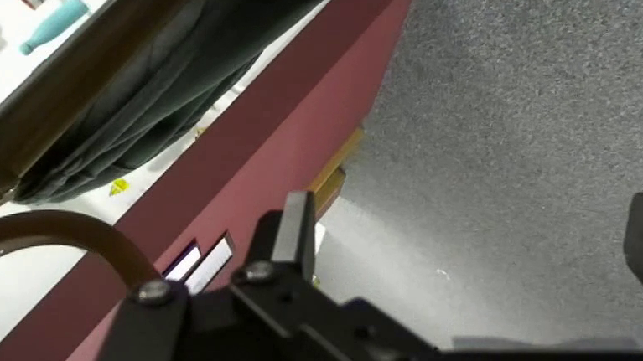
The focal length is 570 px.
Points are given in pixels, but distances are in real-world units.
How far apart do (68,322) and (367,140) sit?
8.170 feet

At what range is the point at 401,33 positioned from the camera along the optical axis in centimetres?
256.8

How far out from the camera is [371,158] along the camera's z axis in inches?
157.80

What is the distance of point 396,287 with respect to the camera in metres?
6.48

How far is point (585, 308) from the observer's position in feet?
12.02

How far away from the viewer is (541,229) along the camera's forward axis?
125.60 inches

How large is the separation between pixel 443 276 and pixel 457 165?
2061mm

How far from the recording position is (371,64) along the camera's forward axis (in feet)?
8.06

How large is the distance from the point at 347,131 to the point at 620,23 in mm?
1600

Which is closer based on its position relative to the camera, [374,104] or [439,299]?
[374,104]

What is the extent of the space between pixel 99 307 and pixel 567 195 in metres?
2.13

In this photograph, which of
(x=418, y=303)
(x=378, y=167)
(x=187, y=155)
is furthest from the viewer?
(x=418, y=303)

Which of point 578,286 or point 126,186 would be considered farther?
point 578,286

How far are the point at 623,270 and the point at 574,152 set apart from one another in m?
0.92

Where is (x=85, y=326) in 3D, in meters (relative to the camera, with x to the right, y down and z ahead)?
(-0.631, 0.389, 1.618)

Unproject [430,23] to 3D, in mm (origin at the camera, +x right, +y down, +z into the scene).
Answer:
(467, -669, 2384)

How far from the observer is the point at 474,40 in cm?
229.5

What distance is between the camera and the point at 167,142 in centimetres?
57.8

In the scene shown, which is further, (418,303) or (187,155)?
(418,303)

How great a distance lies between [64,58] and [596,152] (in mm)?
2374

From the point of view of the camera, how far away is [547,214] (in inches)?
118.56

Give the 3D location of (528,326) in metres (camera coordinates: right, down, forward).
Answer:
(1.695, 1.186, 4.664)

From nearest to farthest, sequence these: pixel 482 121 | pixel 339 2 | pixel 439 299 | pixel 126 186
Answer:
pixel 339 2
pixel 126 186
pixel 482 121
pixel 439 299
